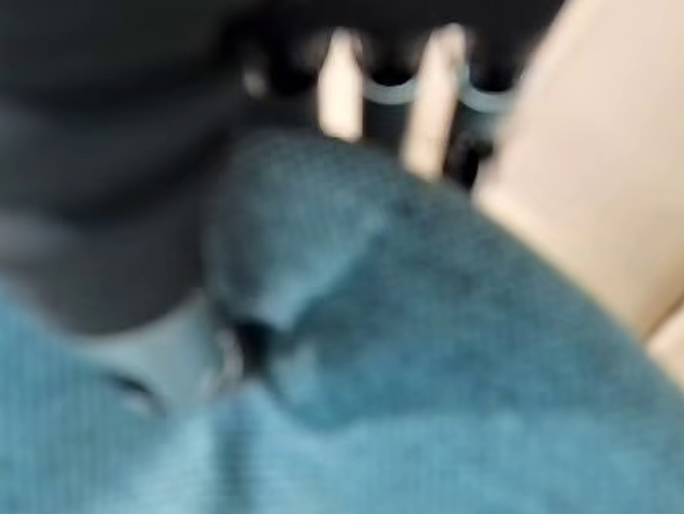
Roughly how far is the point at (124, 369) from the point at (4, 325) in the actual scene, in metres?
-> 0.024 metres
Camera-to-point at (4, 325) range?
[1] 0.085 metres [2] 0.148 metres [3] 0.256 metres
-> 1
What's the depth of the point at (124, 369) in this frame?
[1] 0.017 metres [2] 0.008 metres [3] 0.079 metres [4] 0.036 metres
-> 3
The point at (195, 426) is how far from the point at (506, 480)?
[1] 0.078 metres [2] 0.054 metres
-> 2
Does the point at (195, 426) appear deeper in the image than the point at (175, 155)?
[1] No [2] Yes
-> 2
